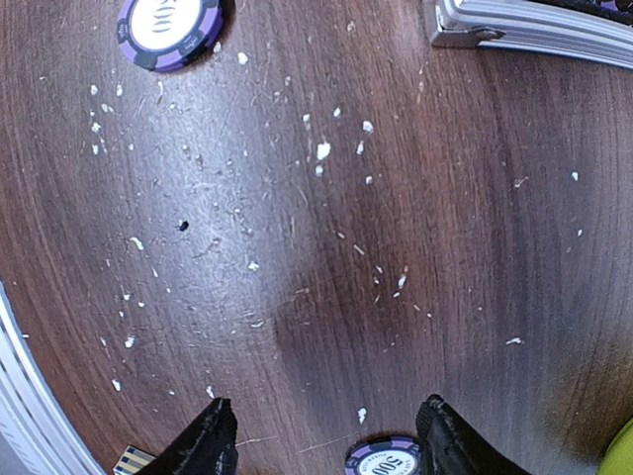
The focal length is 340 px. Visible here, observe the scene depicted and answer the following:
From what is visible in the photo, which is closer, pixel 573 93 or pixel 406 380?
pixel 573 93

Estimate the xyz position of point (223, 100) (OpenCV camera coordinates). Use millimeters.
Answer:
(-32, -43, 99)

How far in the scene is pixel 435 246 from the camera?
106 mm

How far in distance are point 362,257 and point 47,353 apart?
0.575ft

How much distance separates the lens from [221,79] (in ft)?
0.32

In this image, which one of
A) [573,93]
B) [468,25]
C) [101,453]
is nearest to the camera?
[468,25]

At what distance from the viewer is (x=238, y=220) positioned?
10.8 cm

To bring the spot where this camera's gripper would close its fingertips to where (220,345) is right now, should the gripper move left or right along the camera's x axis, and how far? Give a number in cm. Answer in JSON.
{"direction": "left", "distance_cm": 4.1}

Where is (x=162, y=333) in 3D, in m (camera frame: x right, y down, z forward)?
(-0.064, 0.040, 0.122)

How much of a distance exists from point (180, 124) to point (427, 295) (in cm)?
10.2

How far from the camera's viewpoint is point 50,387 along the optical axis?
5.56 inches

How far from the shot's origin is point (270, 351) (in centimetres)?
12.0

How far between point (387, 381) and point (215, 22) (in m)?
0.14

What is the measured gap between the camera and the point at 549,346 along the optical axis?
0.369 feet

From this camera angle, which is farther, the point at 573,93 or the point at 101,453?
the point at 101,453

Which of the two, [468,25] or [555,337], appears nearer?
[468,25]

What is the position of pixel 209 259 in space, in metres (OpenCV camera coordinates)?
(-0.039, 0.009, 0.112)

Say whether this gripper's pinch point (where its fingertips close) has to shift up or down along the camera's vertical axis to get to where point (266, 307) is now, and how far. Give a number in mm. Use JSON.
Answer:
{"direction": "up", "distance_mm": 29}

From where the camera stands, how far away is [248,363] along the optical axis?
122mm

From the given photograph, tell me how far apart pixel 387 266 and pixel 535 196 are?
58mm

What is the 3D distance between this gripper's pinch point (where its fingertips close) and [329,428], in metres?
0.05

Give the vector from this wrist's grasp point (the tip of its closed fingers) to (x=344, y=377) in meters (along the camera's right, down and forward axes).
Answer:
(0.007, 0.000, 0.028)

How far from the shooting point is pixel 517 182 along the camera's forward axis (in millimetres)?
99

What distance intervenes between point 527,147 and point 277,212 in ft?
0.28

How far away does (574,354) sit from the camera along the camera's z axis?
0.11 meters

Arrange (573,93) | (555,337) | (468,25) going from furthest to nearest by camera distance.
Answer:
(555,337) > (573,93) > (468,25)

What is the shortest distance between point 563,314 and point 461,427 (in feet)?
0.25
